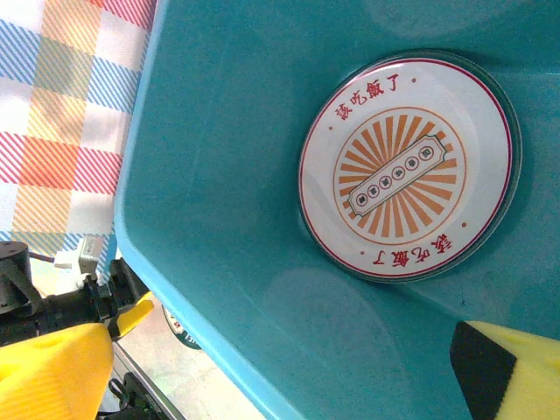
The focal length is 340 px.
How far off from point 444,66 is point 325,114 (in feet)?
0.341

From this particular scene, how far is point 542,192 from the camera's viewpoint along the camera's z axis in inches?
8.80

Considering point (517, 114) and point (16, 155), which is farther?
point (16, 155)

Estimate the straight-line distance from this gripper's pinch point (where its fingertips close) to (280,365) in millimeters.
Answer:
63

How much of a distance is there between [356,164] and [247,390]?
213 millimetres

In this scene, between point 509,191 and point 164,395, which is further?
point 164,395

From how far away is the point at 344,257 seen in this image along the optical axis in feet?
0.955

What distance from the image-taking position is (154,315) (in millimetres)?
554

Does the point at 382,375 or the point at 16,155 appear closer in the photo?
the point at 382,375

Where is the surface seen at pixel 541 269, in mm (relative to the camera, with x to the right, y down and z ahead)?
(172, 37, 220)

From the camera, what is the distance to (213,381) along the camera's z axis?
44.0 centimetres

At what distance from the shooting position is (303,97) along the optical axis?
316 millimetres

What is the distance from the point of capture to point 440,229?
246mm

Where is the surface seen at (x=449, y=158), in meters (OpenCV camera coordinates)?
(0.125, -0.038, 0.247)

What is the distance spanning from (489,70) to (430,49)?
0.044 metres

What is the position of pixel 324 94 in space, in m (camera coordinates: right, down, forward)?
(0.046, -0.110, 0.326)

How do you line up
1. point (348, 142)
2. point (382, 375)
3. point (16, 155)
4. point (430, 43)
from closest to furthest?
point (382, 375) < point (430, 43) < point (348, 142) < point (16, 155)

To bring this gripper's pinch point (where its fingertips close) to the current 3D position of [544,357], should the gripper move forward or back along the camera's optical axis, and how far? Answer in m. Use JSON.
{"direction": "back", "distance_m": 0.023}

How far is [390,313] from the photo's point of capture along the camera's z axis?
9.13 inches

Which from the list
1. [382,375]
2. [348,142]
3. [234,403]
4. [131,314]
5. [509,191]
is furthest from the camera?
[131,314]

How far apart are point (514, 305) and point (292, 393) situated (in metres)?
0.181

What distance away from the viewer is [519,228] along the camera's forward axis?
0.230 m

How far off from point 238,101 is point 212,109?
0.025 meters

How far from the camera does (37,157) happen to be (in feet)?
2.039

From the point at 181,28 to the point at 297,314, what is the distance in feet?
0.666

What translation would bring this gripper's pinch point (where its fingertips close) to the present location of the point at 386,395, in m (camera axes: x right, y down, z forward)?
(0.046, 0.044, 0.054)

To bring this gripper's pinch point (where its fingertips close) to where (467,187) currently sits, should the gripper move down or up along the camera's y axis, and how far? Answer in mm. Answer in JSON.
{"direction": "up", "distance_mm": 51}
